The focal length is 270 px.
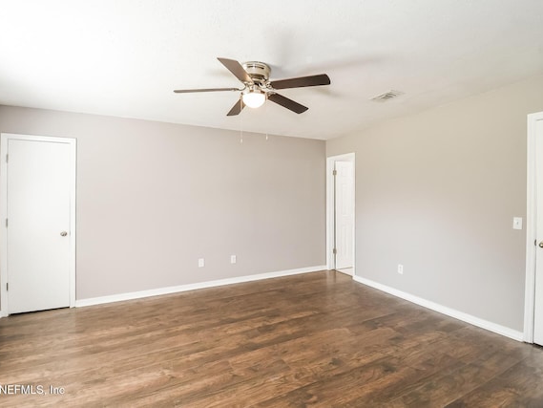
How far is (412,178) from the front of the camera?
3619 mm

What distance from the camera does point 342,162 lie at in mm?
5339

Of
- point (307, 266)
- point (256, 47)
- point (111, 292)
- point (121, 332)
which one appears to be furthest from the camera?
point (307, 266)

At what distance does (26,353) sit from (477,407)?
3.58m

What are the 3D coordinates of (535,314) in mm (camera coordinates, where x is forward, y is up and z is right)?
(2540, -1022, 2434)

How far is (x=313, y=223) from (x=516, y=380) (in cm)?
332

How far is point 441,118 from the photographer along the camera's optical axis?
325 centimetres

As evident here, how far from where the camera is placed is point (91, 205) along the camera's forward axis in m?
3.45

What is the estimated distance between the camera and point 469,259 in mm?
3023

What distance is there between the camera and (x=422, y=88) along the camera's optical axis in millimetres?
2728

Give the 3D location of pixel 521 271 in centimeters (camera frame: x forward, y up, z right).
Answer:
(263, -65, 239)

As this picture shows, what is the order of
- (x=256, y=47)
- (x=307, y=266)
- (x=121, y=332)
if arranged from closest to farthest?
(x=256, y=47) < (x=121, y=332) < (x=307, y=266)

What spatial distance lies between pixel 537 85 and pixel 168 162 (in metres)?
4.18

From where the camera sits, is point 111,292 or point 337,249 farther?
point 337,249

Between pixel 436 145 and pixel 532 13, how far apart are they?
178cm

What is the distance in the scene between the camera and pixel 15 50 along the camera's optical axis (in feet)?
6.41

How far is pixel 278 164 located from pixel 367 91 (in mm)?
2180

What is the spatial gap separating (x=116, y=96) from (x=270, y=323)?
297 cm

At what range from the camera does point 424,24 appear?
1729mm

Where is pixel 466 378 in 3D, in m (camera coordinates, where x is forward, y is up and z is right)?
(2.08, -1.33, 1.47)

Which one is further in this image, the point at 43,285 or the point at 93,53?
the point at 43,285

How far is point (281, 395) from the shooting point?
73.7 inches

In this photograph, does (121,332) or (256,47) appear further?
(121,332)
